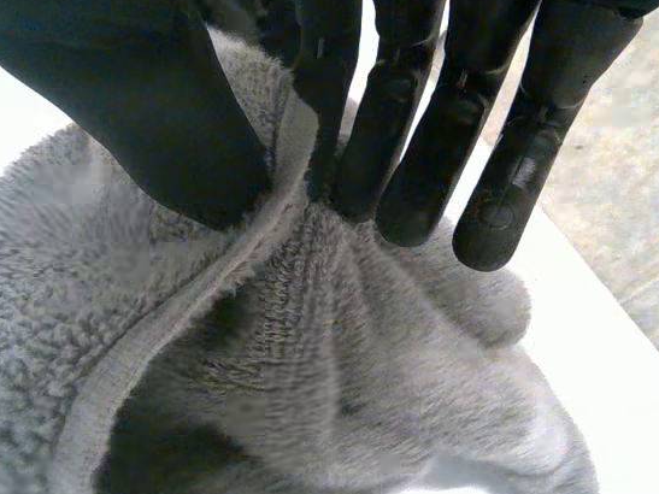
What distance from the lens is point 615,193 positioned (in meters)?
0.643

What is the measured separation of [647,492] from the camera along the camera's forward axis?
0.395 meters

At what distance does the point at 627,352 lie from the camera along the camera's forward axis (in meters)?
0.534

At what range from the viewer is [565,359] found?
18.16 inches

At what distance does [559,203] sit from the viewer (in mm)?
697

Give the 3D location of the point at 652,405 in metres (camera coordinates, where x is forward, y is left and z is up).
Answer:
(0.486, -0.341, -0.167)

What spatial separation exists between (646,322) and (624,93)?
12.37 inches

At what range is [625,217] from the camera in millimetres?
629

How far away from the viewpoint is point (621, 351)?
0.530m

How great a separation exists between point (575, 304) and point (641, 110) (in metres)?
0.296

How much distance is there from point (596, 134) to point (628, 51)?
118 millimetres

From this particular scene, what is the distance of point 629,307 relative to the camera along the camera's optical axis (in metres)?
0.610

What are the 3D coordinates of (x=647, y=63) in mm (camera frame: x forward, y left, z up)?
(633, -430, 248)

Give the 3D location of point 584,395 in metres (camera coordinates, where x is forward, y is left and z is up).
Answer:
(0.440, -0.243, -0.141)

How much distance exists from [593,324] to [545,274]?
0.077 metres

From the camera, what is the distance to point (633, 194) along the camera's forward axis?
0.626 metres
